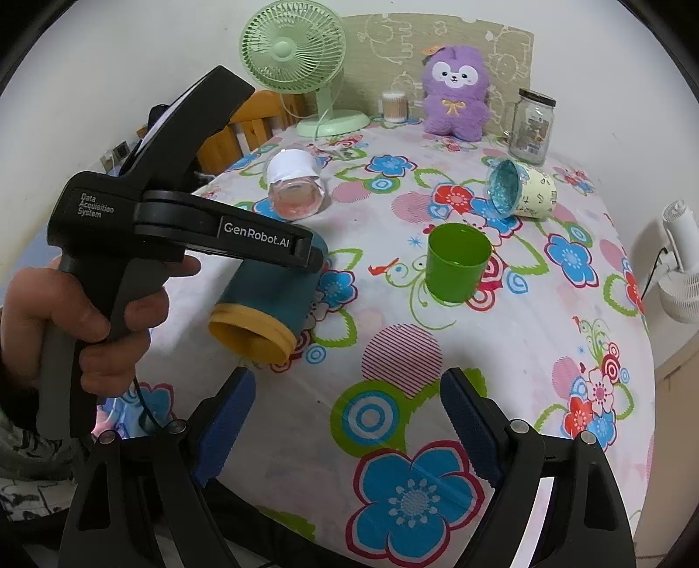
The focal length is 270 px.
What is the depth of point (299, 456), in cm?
15.5
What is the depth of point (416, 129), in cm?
47.7
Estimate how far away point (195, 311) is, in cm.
24.2
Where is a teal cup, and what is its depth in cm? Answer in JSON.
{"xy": [273, 297], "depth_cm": 16.9}
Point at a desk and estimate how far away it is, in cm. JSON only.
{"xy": [393, 349], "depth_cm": 19.6}
